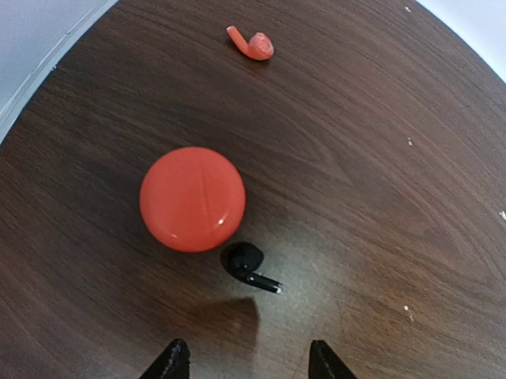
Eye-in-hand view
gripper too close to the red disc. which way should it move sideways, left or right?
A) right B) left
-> A
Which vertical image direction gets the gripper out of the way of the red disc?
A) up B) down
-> B
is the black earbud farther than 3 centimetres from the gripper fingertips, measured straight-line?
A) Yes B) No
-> A
